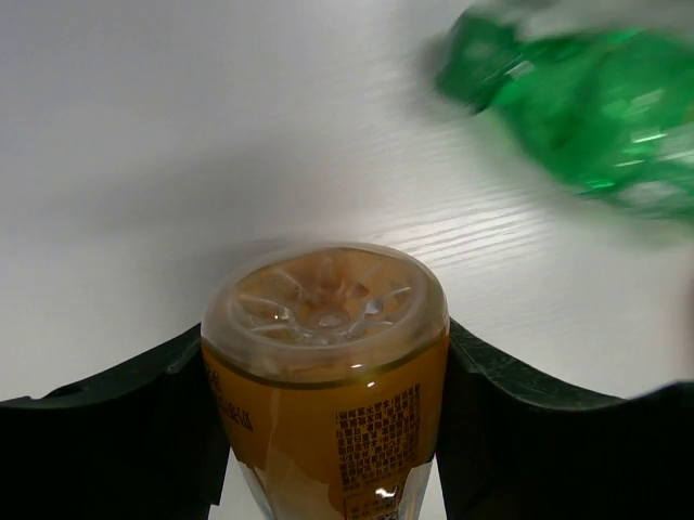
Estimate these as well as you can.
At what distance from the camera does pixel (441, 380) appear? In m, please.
0.105 m.

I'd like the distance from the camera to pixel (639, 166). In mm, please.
130 mm.

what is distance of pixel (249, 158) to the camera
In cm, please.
17.2 cm.

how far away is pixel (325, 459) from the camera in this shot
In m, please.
0.094 m.

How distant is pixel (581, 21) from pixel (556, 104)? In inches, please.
2.1 in.

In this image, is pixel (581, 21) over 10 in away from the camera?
No.

